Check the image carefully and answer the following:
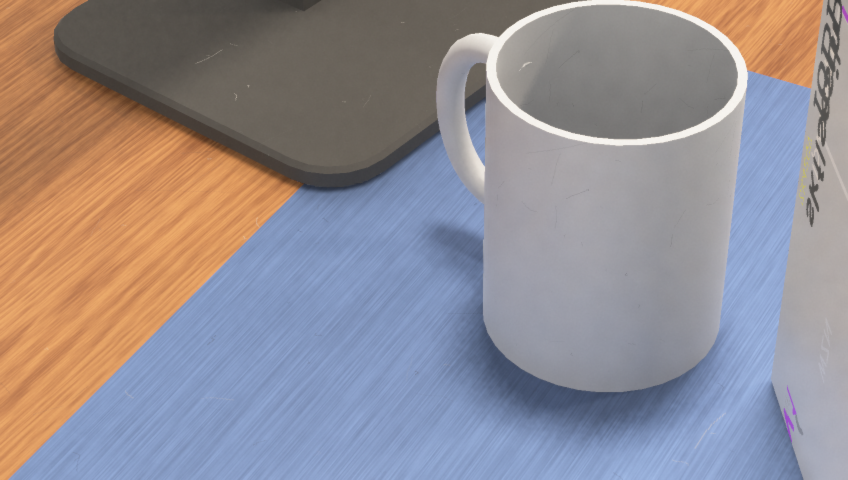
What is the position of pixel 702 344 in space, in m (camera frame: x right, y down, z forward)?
(0.094, 0.035, 0.669)

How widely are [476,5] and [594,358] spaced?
0.23 meters

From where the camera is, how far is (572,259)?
2.063ft

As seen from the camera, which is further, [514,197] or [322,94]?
[322,94]

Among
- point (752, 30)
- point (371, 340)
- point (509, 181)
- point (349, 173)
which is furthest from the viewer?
point (752, 30)

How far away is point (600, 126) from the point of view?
0.69 m

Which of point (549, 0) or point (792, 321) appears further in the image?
point (549, 0)

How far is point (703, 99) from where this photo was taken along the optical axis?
663 millimetres

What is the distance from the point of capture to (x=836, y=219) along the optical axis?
1.875ft

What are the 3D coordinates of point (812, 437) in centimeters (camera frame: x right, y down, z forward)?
(12.0, 6.1, 61.4)

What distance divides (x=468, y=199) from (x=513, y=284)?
9.7 centimetres

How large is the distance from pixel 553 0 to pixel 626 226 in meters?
0.24

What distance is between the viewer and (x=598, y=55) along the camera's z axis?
672 mm

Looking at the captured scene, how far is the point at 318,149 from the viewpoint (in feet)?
2.47

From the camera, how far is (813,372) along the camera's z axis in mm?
608

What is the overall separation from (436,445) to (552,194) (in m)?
0.09

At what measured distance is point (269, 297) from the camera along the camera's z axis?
0.70 metres
